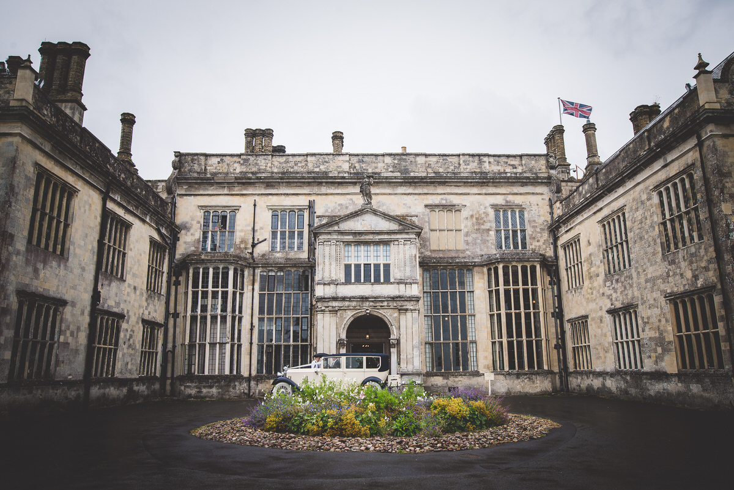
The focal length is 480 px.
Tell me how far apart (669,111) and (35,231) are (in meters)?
20.4

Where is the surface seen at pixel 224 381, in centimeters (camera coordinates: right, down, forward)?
(-648, 622, 2178)

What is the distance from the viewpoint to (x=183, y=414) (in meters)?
15.4

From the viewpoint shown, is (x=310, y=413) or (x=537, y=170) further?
(x=537, y=170)

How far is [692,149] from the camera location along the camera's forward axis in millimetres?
14719

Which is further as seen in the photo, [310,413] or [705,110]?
[705,110]

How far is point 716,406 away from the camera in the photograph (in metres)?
13.5

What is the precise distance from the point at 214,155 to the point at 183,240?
477cm

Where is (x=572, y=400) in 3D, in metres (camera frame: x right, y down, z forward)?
(8.10, 6.15, 18.86)

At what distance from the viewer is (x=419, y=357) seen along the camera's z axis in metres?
20.8

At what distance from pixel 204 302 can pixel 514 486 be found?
750 inches

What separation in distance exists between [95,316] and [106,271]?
1.95 meters

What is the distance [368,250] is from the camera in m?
22.1

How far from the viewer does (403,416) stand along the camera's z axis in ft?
33.6

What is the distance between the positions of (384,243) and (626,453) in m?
14.8

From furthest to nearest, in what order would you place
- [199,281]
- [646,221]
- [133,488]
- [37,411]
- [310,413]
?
[199,281] → [646,221] → [37,411] → [310,413] → [133,488]

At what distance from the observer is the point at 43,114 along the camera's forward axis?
14.3 m

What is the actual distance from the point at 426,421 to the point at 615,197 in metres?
13.5

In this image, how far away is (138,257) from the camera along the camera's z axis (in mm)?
20453

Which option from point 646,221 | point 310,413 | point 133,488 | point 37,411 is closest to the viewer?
point 133,488

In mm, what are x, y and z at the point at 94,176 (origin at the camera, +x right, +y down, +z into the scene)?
(-9790, -2461, 17172)

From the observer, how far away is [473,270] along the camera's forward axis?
23.8 meters

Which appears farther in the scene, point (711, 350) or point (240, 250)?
point (240, 250)
